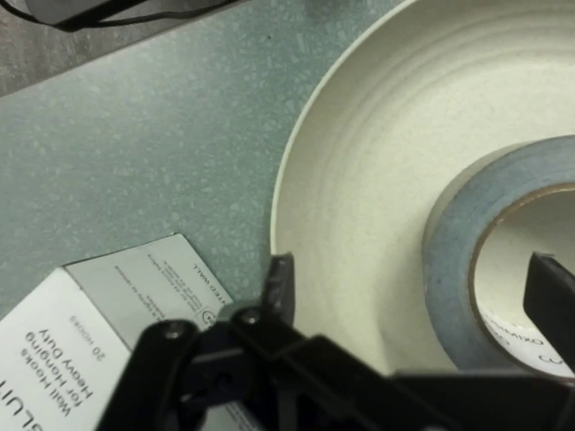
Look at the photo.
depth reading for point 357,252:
24 centimeters
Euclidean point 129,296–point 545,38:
23 centimeters
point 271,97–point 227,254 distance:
10 centimeters
